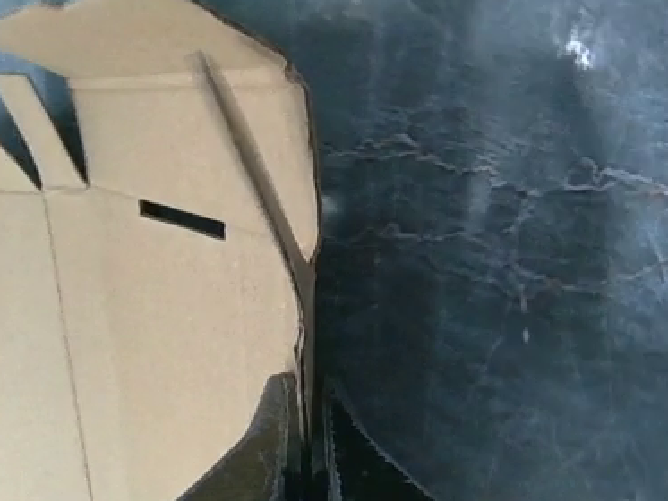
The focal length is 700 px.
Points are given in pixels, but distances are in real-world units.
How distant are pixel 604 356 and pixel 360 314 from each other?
0.057 meters

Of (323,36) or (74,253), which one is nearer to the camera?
(323,36)

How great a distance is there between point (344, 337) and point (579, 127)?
0.243 feet

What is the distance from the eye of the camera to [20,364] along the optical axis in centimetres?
27.3

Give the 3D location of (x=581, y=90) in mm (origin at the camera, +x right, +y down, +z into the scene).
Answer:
(42, -27, 123)

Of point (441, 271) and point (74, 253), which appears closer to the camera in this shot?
point (441, 271)

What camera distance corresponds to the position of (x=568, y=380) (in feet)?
0.439

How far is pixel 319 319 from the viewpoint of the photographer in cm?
17.4

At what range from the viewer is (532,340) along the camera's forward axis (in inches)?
5.42

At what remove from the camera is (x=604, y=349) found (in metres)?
0.128

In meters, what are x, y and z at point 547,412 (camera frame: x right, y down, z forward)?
(0.043, 0.032, 0.138)

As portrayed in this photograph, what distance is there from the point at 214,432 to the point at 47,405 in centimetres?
9.9

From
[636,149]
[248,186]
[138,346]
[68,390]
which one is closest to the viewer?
[636,149]

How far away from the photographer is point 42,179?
0.236 metres

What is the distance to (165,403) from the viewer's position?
0.733 feet

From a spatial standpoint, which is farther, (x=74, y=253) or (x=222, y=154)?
(x=74, y=253)

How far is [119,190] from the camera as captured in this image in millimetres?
215

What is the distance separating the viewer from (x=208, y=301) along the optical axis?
197mm

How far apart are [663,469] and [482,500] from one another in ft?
0.136

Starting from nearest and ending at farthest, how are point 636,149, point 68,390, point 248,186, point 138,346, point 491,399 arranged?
point 636,149 < point 491,399 < point 248,186 < point 138,346 < point 68,390

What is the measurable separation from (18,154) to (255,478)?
0.211 m

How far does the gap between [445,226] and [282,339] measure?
0.056 metres

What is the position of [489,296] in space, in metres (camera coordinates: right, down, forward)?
(0.031, 0.009, 0.142)
